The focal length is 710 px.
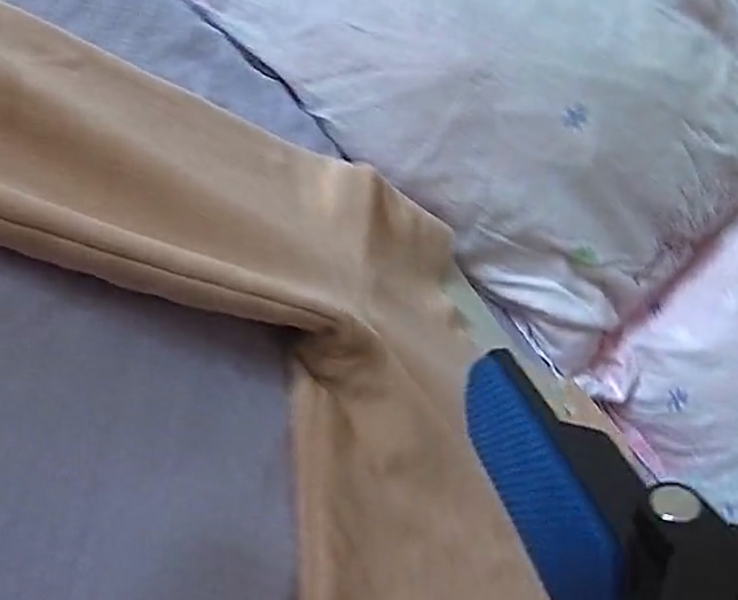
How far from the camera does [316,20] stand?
36.6cm

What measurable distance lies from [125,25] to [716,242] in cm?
53.3

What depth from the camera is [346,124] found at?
0.41 metres

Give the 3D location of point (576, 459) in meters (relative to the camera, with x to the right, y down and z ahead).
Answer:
(0.029, 0.022, 0.092)

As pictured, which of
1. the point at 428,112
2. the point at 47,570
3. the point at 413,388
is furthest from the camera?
the point at 428,112

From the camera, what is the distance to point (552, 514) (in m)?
0.09

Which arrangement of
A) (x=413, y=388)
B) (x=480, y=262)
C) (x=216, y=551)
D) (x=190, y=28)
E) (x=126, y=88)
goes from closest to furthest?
(x=216, y=551), (x=126, y=88), (x=413, y=388), (x=190, y=28), (x=480, y=262)

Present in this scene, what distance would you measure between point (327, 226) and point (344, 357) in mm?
94

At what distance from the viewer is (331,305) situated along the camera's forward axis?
23.3 cm

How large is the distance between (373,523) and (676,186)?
0.37 meters

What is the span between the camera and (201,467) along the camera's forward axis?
190 mm

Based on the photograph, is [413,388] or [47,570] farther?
[413,388]

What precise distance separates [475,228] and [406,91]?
111 mm

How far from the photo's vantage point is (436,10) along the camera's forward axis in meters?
0.37

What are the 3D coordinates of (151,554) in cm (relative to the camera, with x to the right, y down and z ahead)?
(-4.9, 6.4, 15.9)

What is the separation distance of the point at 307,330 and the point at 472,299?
230 millimetres

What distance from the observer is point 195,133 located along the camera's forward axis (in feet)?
0.93

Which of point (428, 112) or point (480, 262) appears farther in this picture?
point (480, 262)

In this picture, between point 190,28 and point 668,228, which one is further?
point 668,228

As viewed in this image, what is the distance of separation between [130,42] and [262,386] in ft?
0.56

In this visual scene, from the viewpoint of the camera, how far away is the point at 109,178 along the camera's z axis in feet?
0.67

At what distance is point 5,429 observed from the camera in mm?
141

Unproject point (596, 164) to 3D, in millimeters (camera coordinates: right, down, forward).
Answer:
(154, -84, 449)
